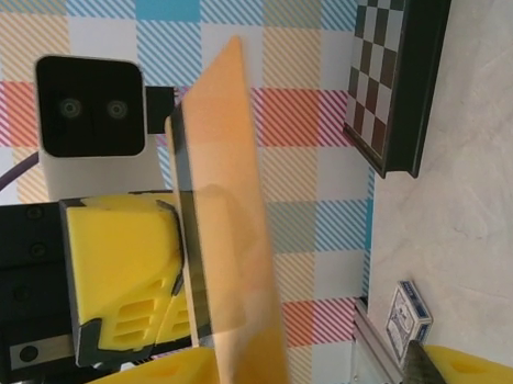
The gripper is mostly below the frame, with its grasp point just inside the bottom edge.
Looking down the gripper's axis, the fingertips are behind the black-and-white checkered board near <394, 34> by 0.424 meters.
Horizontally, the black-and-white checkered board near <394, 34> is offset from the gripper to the right.
